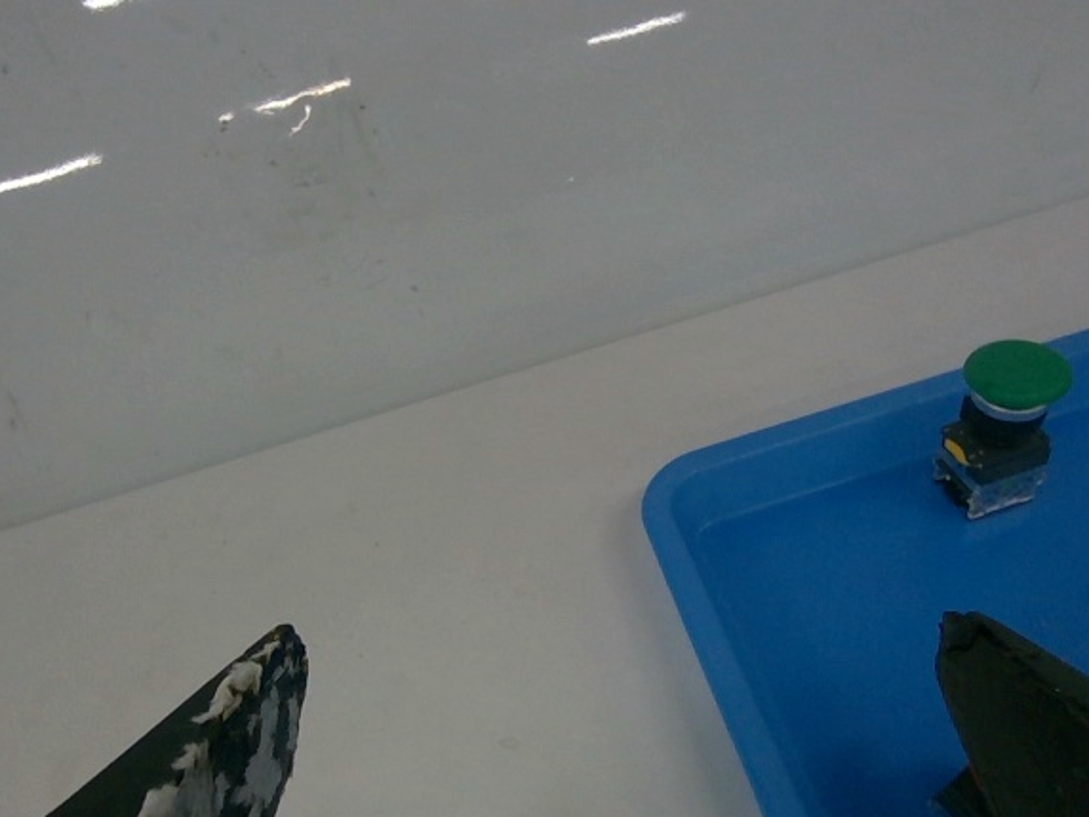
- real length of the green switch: 3.2 inches.
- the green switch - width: 1.5 inches.
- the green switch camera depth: 12.0 inches.
